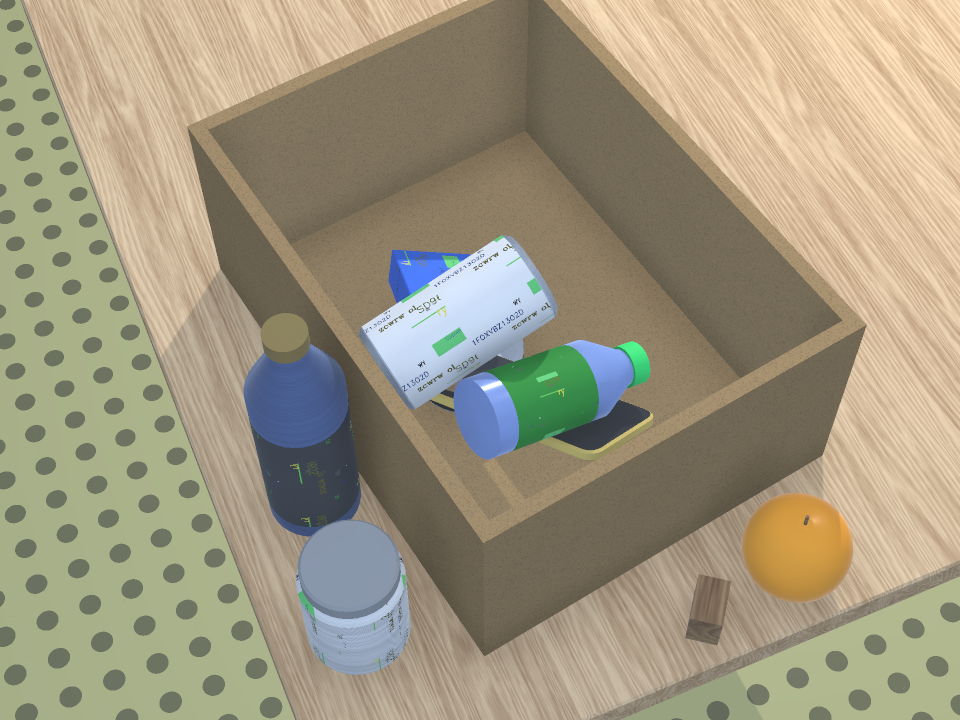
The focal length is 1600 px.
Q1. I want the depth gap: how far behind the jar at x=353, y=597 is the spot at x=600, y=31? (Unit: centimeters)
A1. 42.4

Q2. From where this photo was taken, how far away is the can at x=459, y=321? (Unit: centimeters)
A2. 104.2

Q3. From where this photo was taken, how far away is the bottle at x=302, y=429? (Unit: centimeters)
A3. 103.8

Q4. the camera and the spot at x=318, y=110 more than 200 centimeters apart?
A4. No.

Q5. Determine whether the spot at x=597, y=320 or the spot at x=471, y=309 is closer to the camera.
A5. spot at x=471, y=309

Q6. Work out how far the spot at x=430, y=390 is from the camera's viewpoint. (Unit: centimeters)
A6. 105.5

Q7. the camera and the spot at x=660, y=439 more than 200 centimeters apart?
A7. No.

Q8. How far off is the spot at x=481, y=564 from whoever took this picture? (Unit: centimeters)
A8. 99.4

